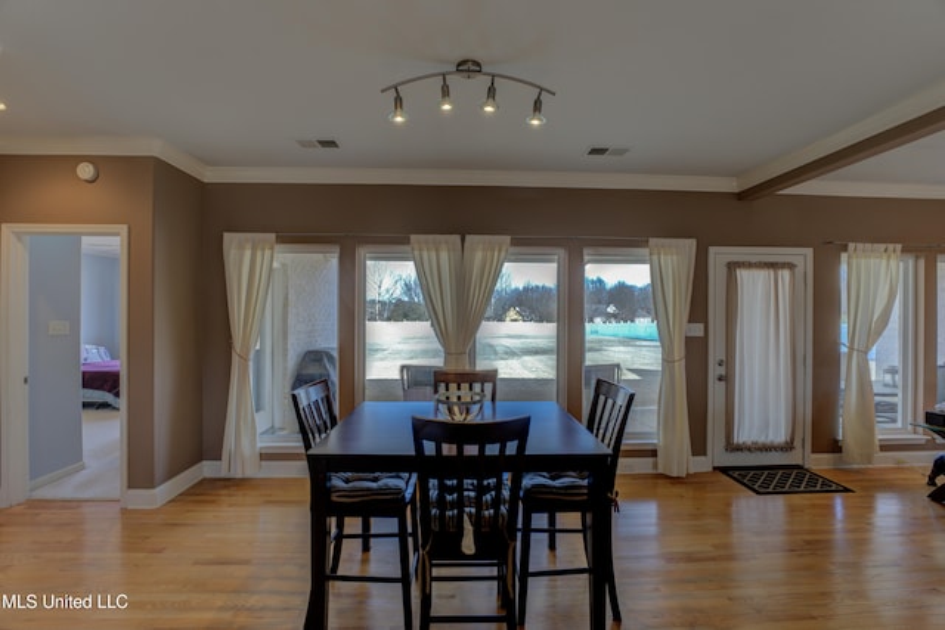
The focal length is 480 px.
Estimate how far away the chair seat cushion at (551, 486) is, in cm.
232.0
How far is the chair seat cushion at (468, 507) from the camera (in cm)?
211.3
